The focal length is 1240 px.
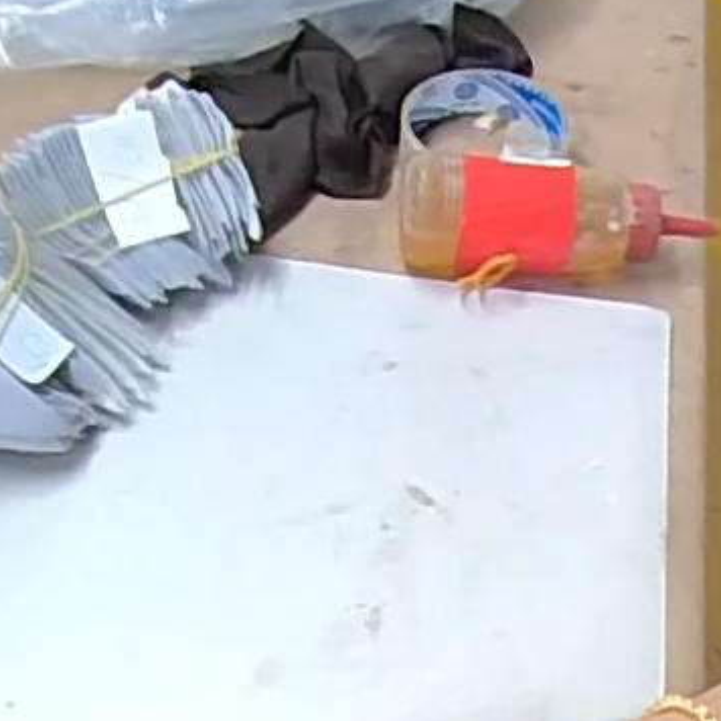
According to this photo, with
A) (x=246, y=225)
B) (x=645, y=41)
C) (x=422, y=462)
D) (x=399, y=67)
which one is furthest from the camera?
(x=645, y=41)

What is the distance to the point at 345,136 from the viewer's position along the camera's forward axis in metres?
0.586

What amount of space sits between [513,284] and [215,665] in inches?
8.83

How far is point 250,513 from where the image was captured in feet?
1.499

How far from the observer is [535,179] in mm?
538

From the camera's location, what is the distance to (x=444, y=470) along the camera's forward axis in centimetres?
47.6

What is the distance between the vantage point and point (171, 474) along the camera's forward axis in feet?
1.526

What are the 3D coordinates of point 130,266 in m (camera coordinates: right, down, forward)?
(-0.095, -0.039, 0.517)

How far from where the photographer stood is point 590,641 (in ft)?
1.379

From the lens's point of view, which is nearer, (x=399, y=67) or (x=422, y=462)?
(x=422, y=462)

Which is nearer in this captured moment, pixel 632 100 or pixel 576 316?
pixel 576 316

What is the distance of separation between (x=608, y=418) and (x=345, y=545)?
0.409 ft

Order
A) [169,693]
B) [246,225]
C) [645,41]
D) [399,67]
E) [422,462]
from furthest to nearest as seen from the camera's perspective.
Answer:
1. [645,41]
2. [399,67]
3. [246,225]
4. [422,462]
5. [169,693]

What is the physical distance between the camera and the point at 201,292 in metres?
0.527

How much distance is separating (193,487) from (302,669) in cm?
8.6

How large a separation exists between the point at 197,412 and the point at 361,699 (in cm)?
14.4

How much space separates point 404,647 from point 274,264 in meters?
0.199

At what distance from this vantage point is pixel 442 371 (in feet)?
1.685

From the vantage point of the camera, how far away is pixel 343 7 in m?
0.634

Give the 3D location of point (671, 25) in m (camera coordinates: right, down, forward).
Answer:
(0.185, -0.199, 0.738)

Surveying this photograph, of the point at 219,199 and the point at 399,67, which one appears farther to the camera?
the point at 399,67

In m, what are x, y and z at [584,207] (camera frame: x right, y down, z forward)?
(0.096, -0.066, 0.532)

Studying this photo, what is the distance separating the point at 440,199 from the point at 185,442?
0.504 ft
